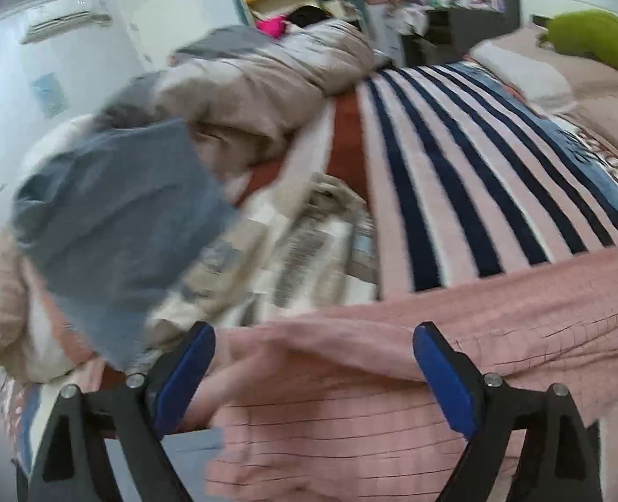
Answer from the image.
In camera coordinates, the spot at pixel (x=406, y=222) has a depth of 318 mm.
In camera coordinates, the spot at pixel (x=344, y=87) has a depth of 733 mm.
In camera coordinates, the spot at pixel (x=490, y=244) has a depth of 255 mm.
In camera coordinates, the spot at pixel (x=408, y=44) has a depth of 1598 mm.
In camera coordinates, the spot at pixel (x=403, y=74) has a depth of 807 mm.
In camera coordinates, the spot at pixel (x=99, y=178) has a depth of 212 mm.
